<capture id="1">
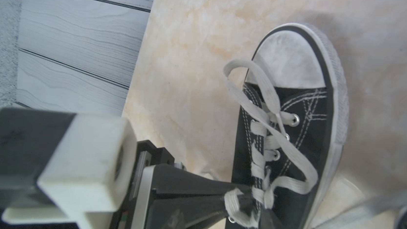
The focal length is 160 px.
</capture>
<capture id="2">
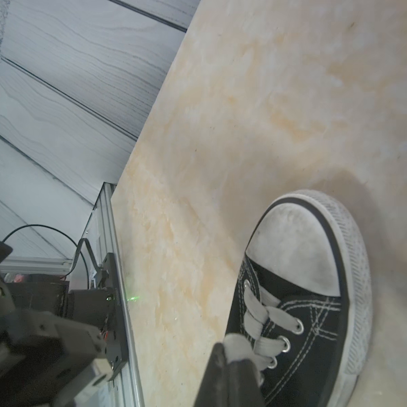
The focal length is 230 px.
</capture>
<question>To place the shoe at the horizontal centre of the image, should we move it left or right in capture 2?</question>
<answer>left</answer>
